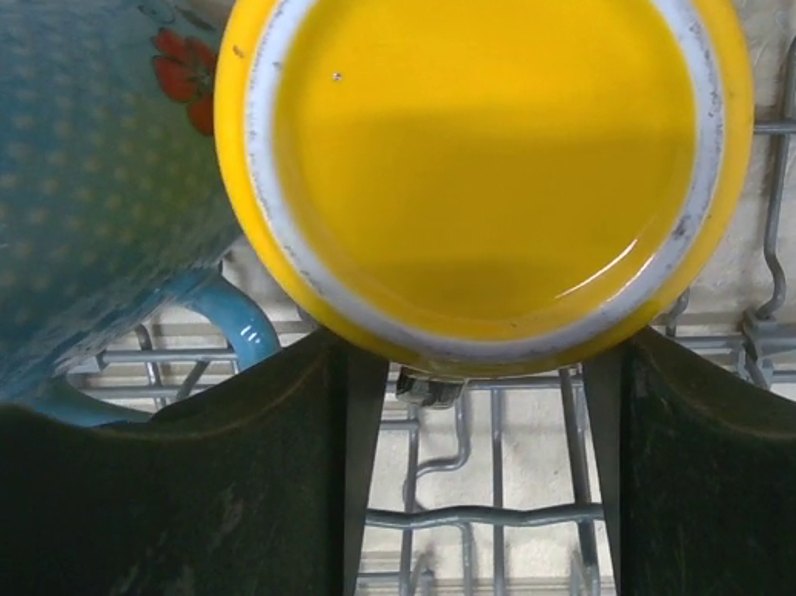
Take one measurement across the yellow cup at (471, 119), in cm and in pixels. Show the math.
Real span: about 8.1 cm
Edges: (215, 119), (752, 119)
Span in pixels = 752 - 215 = 537 px
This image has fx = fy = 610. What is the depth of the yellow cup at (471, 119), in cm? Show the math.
Distance from the camera = focal length * real span / span in pixels = 610 * 8.1 / 537 = 9.2 cm
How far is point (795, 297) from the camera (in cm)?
19.7
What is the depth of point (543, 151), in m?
0.09
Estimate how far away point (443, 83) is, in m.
0.09
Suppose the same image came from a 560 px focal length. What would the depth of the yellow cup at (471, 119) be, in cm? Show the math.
Distance from the camera = focal length * real span / span in pixels = 560 * 8.1 / 537 = 8.4 cm
